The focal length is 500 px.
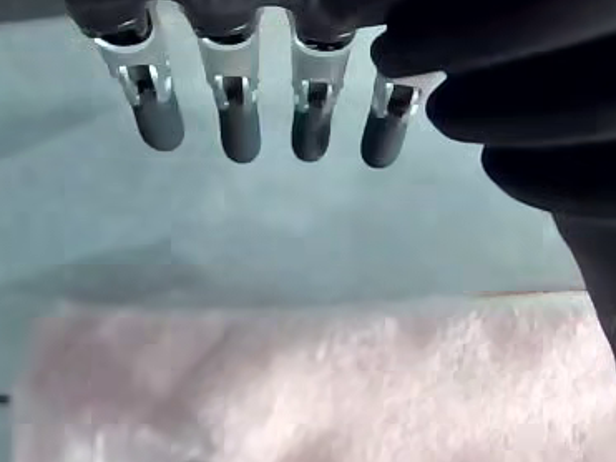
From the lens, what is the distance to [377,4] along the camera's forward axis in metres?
0.07

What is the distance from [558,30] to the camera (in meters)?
0.05

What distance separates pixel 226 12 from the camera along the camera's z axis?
0.09 metres

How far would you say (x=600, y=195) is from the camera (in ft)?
0.19

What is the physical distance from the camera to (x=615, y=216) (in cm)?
5.8

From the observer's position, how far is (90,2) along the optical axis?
0.09 m

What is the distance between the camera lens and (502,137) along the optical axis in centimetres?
6.7

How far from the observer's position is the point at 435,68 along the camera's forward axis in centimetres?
7.2

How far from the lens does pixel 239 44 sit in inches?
4.37
